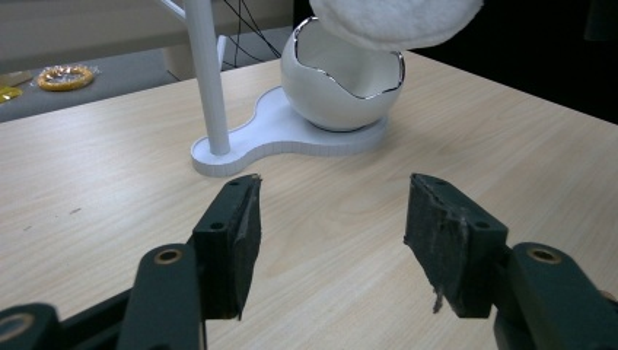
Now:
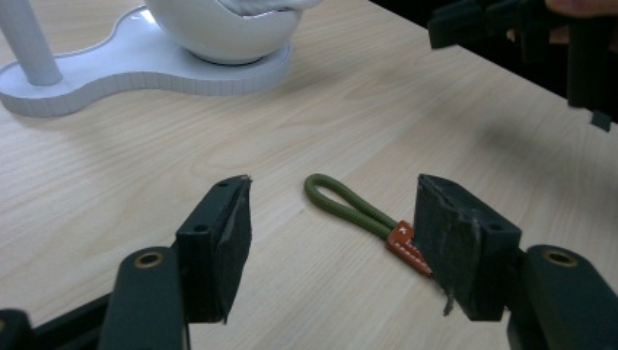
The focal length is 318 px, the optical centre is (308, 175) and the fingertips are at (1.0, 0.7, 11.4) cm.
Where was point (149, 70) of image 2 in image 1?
[286, 139]
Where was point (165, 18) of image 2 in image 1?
[295, 97]
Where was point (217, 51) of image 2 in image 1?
[332, 121]
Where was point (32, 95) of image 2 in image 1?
[216, 162]
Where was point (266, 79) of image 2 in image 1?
[371, 141]
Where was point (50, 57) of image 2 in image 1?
[227, 135]
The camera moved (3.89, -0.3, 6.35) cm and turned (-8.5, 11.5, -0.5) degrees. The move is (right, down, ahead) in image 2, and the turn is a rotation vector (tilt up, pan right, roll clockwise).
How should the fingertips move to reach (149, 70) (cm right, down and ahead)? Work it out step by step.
In image 1: (286, 139)
Lens distortion: small
Corrected for the turn = (286, 139) rotated by (8.5, -11.5, 0.5) degrees = (219, 87)
Parallax in x = 219 − 149 = 70 px
Pixels from centre = 219 − 308 = -89 px
Depth = (focal length × move right − pixels from centre × move ahead) ÷ parallax = (318 × 3.89 − (-89) × 6.35) ÷ 70 = (1237.02 − (-565.15)) ÷ 70 = 1802.17 ÷ 70 = 25.7 cm
Right of the camera ≈ -13.0 cm
Down from the camera ≈ -8.5 cm
Offset = (right, down, depth) − fingertips = (-13.0, -8.5, 25.7) − (1.0, 0.7, 11.4) = (-14.0, -9.2, 14.3) cm
Would the fingertips close on that exact spot? no
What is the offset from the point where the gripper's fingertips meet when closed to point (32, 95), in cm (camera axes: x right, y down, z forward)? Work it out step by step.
In image 1: (216, 162)
Lens distortion: small
Corrected for the turn = (216, 162) rotated by (8.5, -11.5, 0.5) degrees = (139, 110)
Parallax in x = 139 − 32 = 107 px
Pixels from centre = 139 − 308 = -169 px
Depth = (focal length × move right − pixels from centre × move ahead) ÷ parallax = (318 × 3.89 − (-169) × 6.35) ÷ 107 = (1237.02 − (-1073.15)) ÷ 107 = 2310.17 ÷ 107 = 21.6 cm
Right of the camera ≈ -19.0 cm
Down from the camera ≈ -5.5 cm
Offset = (right, down, depth) − fingertips = (-19.0, -5.5, 21.6) − (1.0, 0.7, 11.4) = (-20.0, -6.2, 10.2) cm
Would the fingertips close on that exact spot? no
